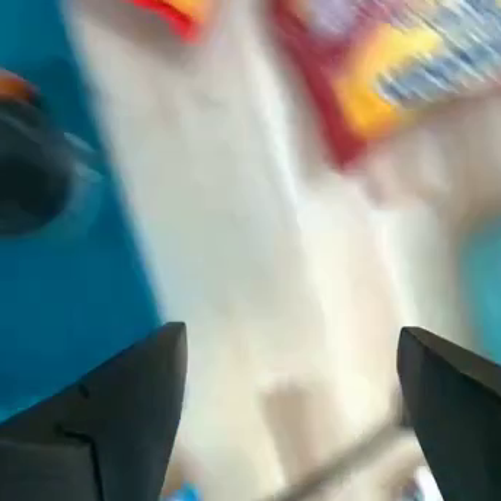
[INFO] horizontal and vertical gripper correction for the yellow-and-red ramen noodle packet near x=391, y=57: Right by 5 centimeters / up by 7 centimeters
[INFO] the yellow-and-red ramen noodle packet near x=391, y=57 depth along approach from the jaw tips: 12 centimeters
